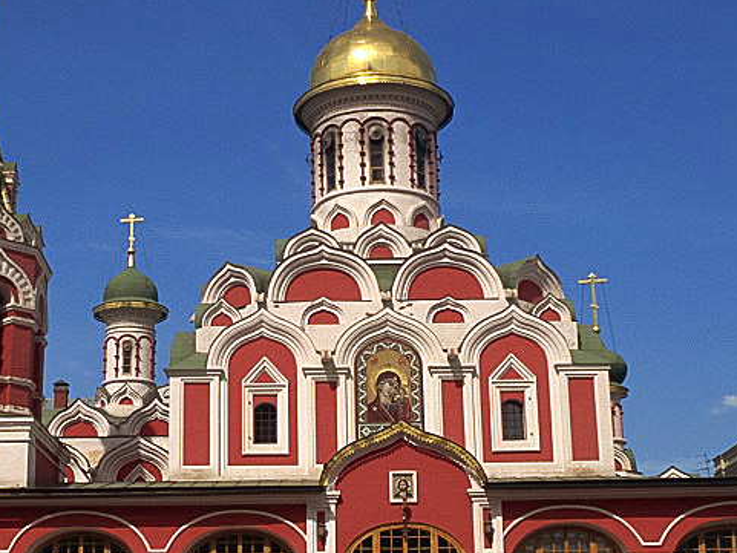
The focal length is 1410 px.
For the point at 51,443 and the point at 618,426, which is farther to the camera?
the point at 618,426

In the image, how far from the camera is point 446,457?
991 inches

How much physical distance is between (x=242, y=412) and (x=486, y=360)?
478 centimetres

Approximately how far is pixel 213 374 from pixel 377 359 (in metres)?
3.18

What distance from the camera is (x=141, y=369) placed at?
47.1 metres

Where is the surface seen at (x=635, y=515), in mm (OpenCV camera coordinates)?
(4664, 4201, 25069)

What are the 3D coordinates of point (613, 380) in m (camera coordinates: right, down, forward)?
(6.92, 2.96, 40.48)

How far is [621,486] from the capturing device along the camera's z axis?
24.9 meters

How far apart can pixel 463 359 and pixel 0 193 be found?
10.3 meters

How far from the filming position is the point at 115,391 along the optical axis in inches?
1802

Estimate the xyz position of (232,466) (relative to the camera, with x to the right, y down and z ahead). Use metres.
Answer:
(-2.57, 3.59, 26.39)

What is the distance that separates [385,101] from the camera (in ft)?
108

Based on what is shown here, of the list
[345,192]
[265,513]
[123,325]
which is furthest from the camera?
[123,325]

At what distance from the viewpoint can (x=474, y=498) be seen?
984 inches

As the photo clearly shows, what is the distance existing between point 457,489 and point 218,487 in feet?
13.9

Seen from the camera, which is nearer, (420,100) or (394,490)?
(394,490)

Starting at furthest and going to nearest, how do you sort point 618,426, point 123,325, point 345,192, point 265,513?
point 123,325 → point 618,426 → point 345,192 → point 265,513

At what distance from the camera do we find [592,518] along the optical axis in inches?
986

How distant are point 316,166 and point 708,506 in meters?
12.8

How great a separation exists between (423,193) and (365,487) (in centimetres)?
953

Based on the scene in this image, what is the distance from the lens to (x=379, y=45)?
109 ft

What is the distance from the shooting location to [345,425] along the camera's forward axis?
87.5 feet
